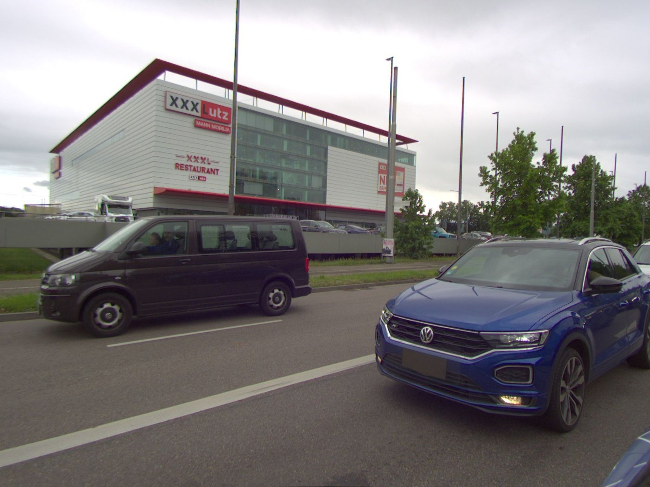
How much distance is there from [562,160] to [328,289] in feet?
109

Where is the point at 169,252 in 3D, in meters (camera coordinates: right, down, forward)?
(-2.77, 0.15, 7.20)

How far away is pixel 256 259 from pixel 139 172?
75.2 metres

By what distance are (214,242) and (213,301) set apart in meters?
1.03

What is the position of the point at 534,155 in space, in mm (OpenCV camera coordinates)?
(18245, -7400, 35080)

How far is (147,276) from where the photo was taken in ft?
21.6

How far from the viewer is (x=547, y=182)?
32.1 m

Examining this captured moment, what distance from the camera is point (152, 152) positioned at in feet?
227

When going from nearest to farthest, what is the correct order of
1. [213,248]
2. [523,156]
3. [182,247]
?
[182,247] → [213,248] → [523,156]

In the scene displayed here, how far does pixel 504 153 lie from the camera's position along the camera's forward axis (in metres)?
33.9

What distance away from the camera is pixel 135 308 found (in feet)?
22.2

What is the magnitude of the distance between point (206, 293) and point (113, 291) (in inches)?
58.1

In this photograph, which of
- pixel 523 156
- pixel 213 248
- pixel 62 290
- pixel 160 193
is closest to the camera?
pixel 62 290

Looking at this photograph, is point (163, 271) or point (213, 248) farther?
point (213, 248)

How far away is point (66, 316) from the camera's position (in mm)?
6028

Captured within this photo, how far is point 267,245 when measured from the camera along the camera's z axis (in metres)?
8.50

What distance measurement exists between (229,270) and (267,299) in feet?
3.25

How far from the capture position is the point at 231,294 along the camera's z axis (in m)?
7.48

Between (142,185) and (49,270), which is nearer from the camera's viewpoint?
(49,270)

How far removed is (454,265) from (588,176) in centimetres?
4832

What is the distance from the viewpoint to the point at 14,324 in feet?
23.0

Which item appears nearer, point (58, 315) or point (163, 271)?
point (58, 315)

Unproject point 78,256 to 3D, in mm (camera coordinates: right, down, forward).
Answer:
(-4066, 200, 6666)
